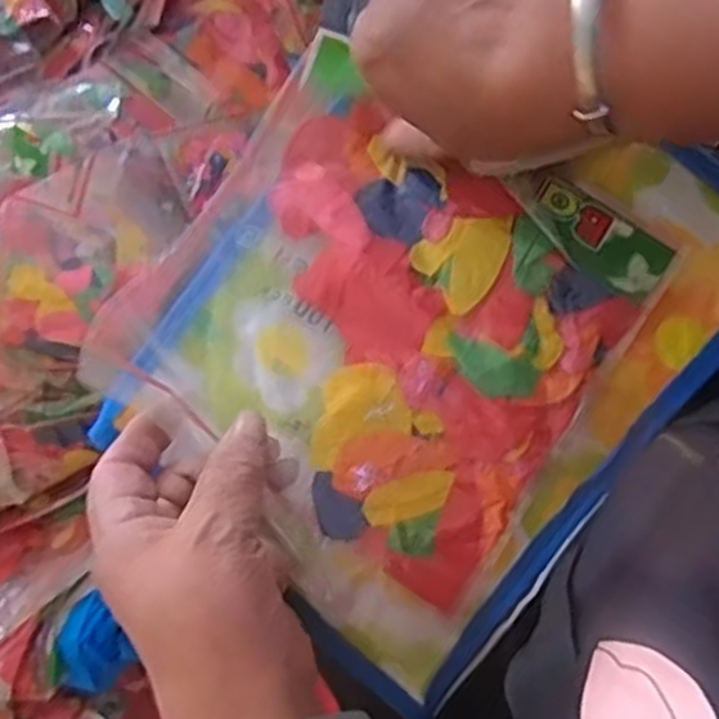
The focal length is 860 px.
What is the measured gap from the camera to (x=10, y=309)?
0.756 meters

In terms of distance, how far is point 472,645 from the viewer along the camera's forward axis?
1.146ft

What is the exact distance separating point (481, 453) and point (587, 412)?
0.162 feet

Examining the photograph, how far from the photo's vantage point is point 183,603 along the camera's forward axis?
0.277 meters

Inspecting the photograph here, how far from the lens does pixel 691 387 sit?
360 millimetres

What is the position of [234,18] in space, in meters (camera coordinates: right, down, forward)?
(-0.119, -0.334, 0.894)

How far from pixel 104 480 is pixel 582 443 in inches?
7.67

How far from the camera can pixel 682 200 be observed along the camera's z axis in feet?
1.176

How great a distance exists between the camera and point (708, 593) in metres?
0.204

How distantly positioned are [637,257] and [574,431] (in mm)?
78

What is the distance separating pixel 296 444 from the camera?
14.10 inches

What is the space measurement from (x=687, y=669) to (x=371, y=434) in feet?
0.573

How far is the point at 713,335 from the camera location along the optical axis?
1.172ft

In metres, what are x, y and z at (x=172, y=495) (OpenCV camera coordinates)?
(-0.072, 0.054, 0.344)

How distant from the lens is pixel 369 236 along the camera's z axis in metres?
0.380

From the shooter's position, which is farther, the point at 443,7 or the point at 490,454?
the point at 490,454

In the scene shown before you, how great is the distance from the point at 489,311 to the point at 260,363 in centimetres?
9.9

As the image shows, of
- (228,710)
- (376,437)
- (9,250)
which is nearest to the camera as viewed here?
(228,710)

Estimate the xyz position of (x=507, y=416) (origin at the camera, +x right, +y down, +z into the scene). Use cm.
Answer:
(6.4, 2.5, 36.4)

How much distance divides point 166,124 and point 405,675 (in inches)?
25.55

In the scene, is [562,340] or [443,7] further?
[562,340]

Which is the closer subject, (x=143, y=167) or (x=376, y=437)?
(x=376, y=437)

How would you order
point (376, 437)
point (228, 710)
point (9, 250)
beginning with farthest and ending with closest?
point (9, 250), point (376, 437), point (228, 710)
